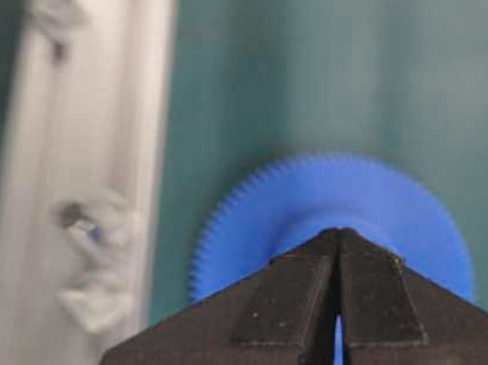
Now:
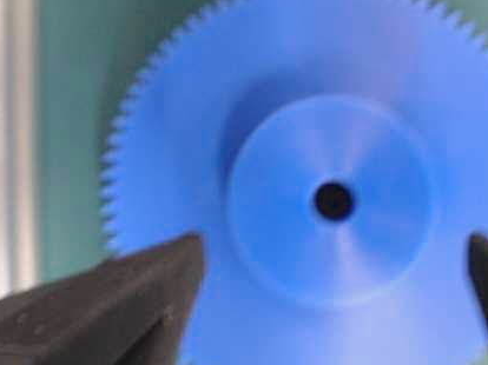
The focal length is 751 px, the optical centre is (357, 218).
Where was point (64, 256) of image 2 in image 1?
[158, 293]
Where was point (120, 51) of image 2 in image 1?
[202, 172]
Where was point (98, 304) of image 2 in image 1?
on the gripper
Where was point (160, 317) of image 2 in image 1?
on the gripper
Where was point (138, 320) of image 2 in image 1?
on the gripper
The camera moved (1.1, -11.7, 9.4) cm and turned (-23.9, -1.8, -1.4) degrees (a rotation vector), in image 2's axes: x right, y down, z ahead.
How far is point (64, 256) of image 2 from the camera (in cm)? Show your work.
Match in image 1: (158, 293)
Lens distortion: small
Without the rotation = (158, 293) rotated by (23.9, 1.8, 1.4) degrees = (177, -33)
Shift in y = -33 - 256 = -289 px
Pixels from centre = -33 - 218 = -251 px
Depth = (focal length · move down - pixels from centre · move ahead) / shift = (751 · (-11.7) - (-251) · 9.4) / (-289) = (-8786.7 - (-2359.4)) / (-289) = -6427.3 / (-289) = 22.2 cm
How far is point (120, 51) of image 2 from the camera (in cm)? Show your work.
Match in image 1: (202, 172)
Lens distortion: small
Without the rotation = (202, 172) rotated by (23.9, 1.8, 1.4) degrees = (215, -174)
Shift in y = -174 - 51 = -225 px
Pixels from centre = -174 - 218 = -392 px
Depth = (focal length · move down - pixels from centre · move ahead) / shift = (751 · (-11.7) - (-392) · 9.4) / (-225) = (-8786.7 - (-3684.8)) / (-225) = -5101.9 / (-225) = 22.7 cm
